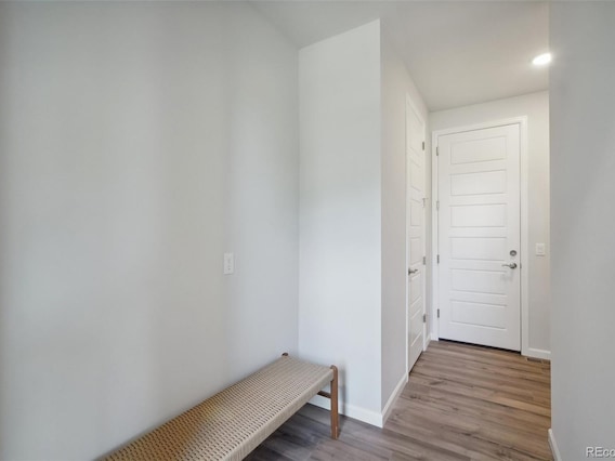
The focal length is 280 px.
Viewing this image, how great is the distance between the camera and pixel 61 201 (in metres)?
1.00

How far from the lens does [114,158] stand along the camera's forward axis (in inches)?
44.8

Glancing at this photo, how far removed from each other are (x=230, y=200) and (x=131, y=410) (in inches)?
43.2

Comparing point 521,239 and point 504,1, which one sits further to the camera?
point 521,239

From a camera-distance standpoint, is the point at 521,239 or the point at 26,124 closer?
the point at 26,124

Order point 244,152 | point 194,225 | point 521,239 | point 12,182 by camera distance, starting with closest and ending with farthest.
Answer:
1. point 12,182
2. point 194,225
3. point 244,152
4. point 521,239

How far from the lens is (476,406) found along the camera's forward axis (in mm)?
2063

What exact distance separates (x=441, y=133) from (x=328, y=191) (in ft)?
7.04

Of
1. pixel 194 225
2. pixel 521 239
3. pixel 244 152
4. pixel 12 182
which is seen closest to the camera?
pixel 12 182

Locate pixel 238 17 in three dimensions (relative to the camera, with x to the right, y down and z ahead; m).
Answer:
(-0.42, -1.30, 1.70)

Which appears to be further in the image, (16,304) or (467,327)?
(467,327)

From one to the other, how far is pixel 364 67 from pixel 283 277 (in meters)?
1.59

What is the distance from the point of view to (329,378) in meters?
1.75

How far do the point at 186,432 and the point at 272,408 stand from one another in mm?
393

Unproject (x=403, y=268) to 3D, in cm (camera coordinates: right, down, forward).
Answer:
(82, 33, 235)

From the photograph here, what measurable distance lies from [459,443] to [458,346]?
1.69 meters

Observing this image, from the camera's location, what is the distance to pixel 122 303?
117cm

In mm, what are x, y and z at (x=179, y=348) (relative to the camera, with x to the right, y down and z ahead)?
(-633, 585, 1377)

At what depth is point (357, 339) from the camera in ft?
6.39

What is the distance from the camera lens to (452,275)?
3.32 meters

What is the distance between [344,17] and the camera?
1.85m

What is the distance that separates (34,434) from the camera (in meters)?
0.95

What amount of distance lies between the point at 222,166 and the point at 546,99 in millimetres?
3337
